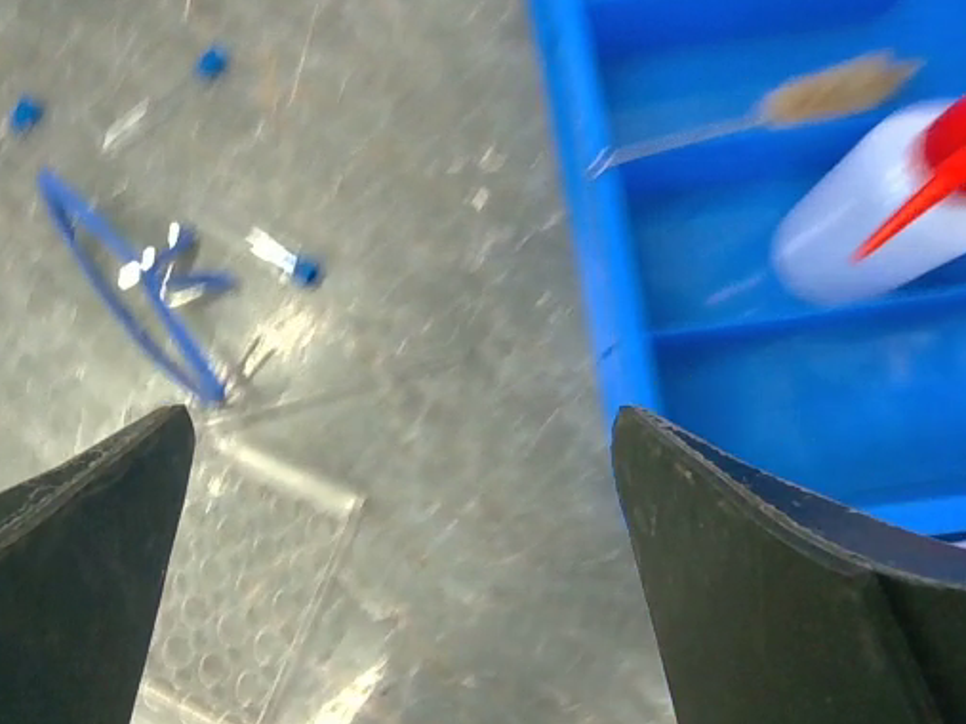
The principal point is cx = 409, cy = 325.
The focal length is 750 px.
### Taking the point where the gripper's fingers meet when closed as the origin, give the x, y, z location of the white squeeze bottle in m along the camera axes, x right, y down, z forward.
(0.177, -0.066, 0.102)

